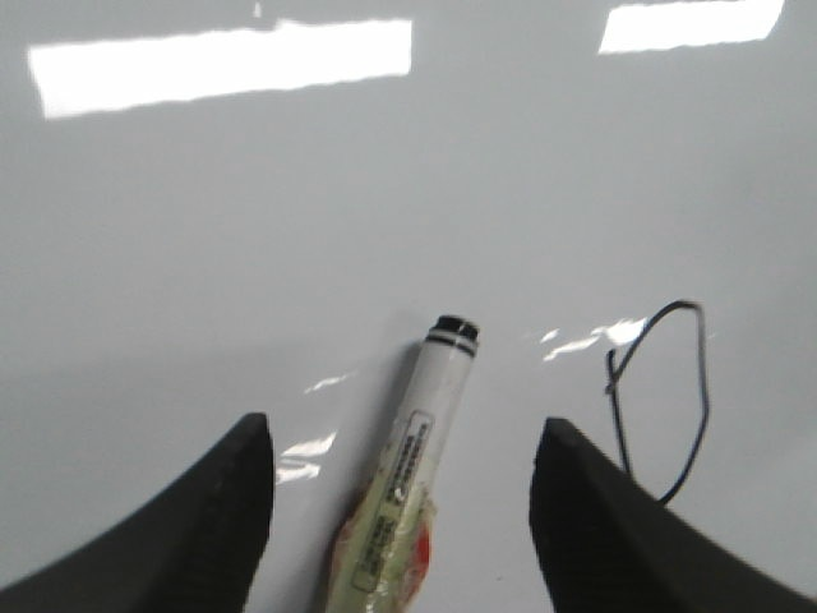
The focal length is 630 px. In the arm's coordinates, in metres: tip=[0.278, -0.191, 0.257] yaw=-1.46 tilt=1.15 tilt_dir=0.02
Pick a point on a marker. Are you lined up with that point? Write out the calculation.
Marker: pixel (416, 466)
Spot straight below the gripper: (346, 580)
Gap right in the image ≈ 0.014 m
Gap up in the image ≈ 0.025 m
Image right, in the arm's axes = (cos(yaw), sin(yaw)) = (cos(-1.46), sin(-1.46)) = (0.111, -0.994)
Image up, in the arm's axes = (-sin(yaw), cos(yaw)) = (0.994, 0.111)
Move = gap right × image right + gap up × image up = 0.014 × (0.111, -0.994) + 0.025 × (0.994, 0.111) = (0.026, -0.011) m
New position = tip + move = (0.278, -0.191) + (0.026, -0.011) = (0.304, -0.202) m
Distance to move = √(0.026² + (-0.011)²) = 0.028 m
Lined up (within 0.02 m)? 0.028 ≥ 0.02, so no
